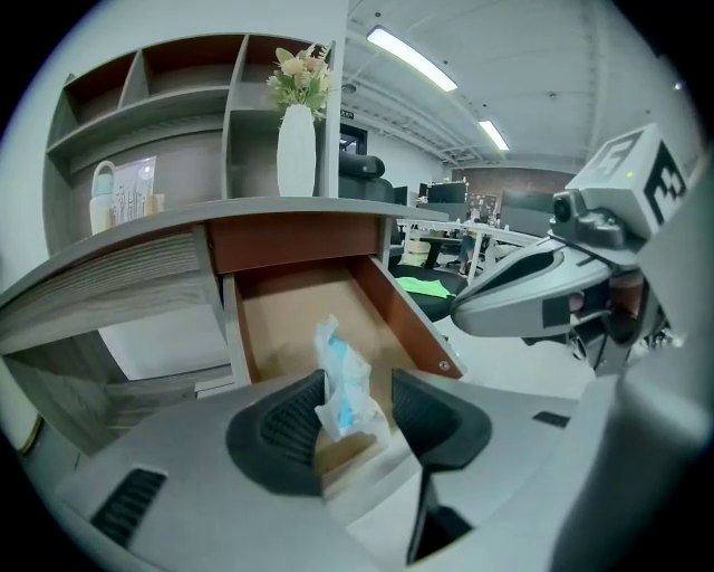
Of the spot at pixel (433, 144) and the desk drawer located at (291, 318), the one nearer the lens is the desk drawer located at (291, 318).
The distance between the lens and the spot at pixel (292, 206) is 11 centimeters.
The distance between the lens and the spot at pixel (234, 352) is 10 centimeters.
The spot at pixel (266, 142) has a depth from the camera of 37 centimeters.
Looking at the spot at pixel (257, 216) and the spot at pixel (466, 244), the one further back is the spot at pixel (466, 244).
